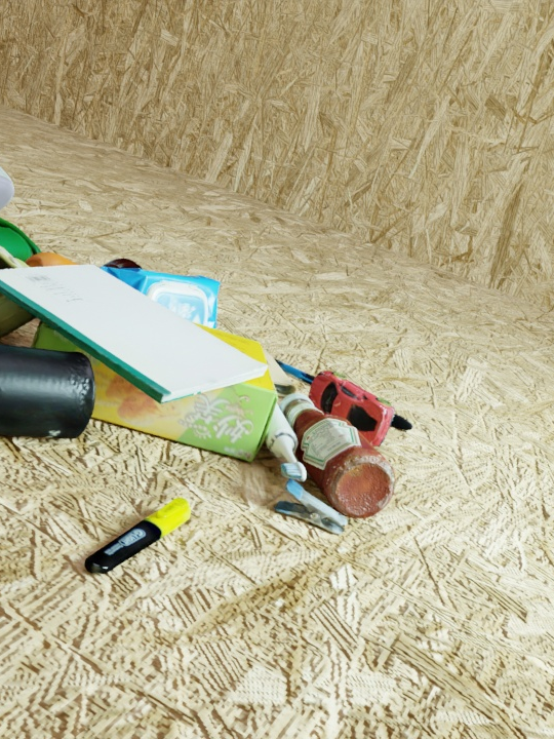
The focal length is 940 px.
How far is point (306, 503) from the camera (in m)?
0.71
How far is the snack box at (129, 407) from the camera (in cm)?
85.2
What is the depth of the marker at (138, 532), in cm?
60.7
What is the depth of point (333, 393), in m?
1.07
